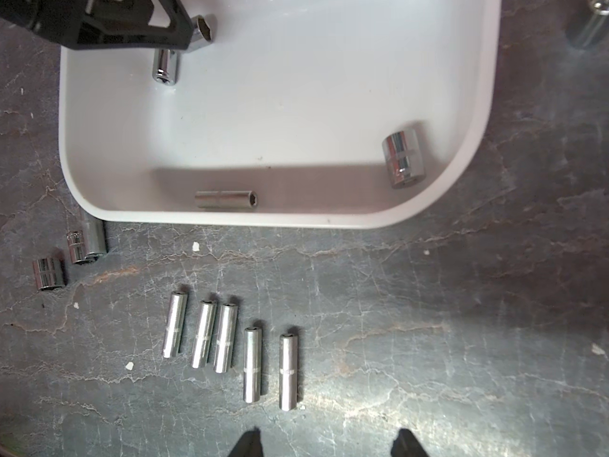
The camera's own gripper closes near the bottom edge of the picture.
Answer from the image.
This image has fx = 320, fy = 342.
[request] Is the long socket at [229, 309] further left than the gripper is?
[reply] yes
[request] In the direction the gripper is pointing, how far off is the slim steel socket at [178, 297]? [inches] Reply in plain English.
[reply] Only counting the approach direction, the slim steel socket at [178, 297] is forward of the fingertip plane by 5.7in.
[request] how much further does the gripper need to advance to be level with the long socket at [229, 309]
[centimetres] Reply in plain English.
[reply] The axial distance from the jaws to the long socket at [229, 309] is 12.8cm.
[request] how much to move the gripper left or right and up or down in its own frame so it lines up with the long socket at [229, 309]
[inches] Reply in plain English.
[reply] The in-plane displacement from the gripper axis to the long socket at [229, 309] amounts to 2.7in left and 1.4in down.
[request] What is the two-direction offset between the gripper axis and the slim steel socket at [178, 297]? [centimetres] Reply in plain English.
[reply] The in-plane displacement from the gripper axis to the slim steel socket at [178, 297] amounts to 11.1cm left and 3.7cm down.
